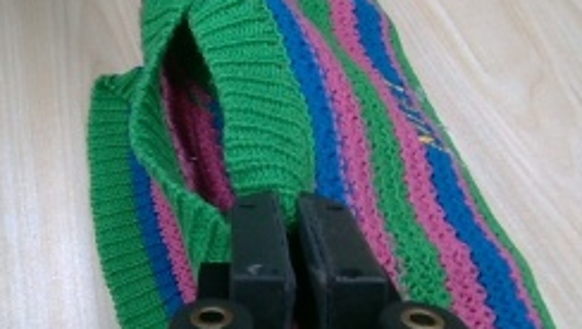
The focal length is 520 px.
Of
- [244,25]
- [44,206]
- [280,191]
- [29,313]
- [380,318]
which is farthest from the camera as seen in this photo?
[44,206]

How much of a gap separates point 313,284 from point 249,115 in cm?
5.0

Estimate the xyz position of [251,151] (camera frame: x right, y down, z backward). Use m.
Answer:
(-0.009, -0.003, -0.110)

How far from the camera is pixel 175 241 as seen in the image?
18.5 centimetres

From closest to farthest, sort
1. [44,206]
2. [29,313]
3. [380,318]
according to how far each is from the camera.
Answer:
[380,318] < [29,313] < [44,206]

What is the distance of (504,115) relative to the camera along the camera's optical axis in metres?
0.228

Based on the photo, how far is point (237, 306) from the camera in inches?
2.70

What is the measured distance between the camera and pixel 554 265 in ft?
0.640

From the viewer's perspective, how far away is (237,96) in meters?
0.119

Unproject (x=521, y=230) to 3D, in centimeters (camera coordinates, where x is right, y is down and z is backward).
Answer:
(8.5, 2.5, -20.1)

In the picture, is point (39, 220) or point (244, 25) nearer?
point (244, 25)

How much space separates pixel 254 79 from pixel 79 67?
13.7 cm

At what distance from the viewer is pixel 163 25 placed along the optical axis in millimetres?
144

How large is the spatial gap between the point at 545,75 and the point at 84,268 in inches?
8.20

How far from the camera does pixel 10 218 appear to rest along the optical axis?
7.35 inches

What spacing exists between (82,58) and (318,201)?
0.564 ft

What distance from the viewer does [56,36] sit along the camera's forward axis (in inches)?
9.15

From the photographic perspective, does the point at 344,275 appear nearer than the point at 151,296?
Yes

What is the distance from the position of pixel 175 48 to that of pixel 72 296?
0.093 meters

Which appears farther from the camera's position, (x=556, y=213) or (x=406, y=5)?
(x=406, y=5)

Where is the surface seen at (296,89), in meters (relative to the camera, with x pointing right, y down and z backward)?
(0.001, -0.017, -0.122)

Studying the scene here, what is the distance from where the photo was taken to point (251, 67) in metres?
0.123

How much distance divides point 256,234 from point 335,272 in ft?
0.054
